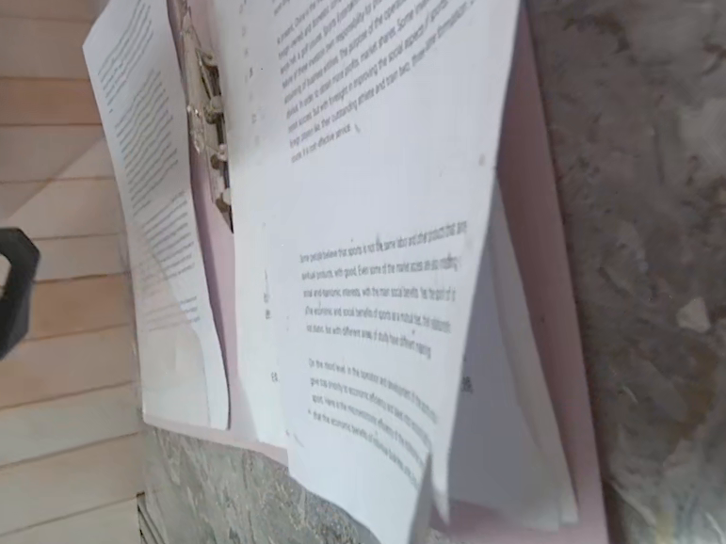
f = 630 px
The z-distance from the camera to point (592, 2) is 12.0 centimeters.
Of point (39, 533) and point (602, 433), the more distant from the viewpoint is point (39, 533).
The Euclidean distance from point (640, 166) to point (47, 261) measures 83.3 centimeters.
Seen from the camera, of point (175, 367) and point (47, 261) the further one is point (47, 261).
